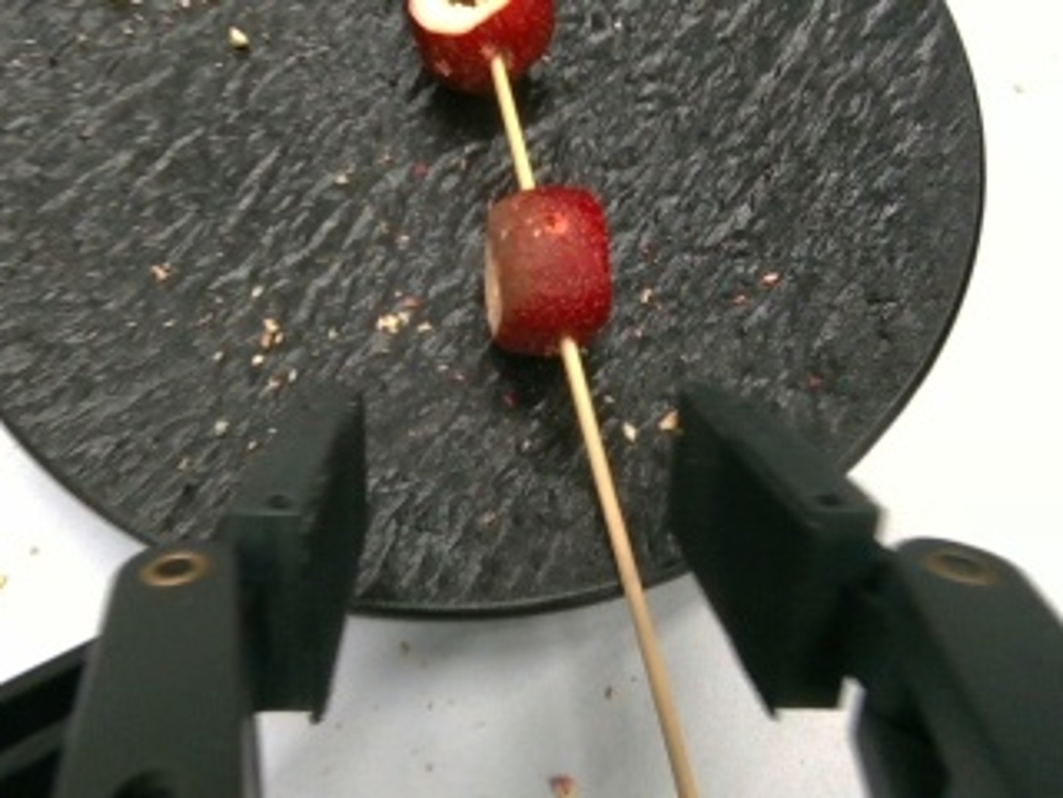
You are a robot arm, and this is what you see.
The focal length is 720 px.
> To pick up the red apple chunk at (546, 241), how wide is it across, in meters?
0.020 meters
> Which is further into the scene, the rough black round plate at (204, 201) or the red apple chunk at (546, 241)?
the rough black round plate
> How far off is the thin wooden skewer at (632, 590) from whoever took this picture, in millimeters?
109 millimeters
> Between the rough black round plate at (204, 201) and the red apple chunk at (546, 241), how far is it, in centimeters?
7.4 centimeters
